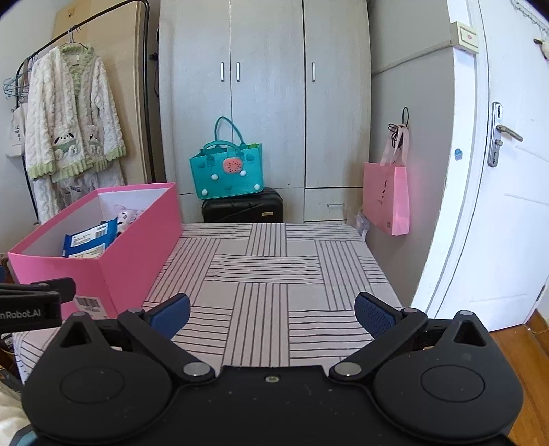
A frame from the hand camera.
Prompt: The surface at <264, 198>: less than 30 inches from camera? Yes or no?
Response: No.

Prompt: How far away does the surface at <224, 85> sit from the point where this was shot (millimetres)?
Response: 1026 millimetres.

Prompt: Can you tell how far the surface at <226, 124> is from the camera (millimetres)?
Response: 1112 millimetres.

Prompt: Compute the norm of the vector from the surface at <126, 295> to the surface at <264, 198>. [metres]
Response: 0.874 metres.

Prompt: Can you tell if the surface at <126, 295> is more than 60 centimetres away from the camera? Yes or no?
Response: No.

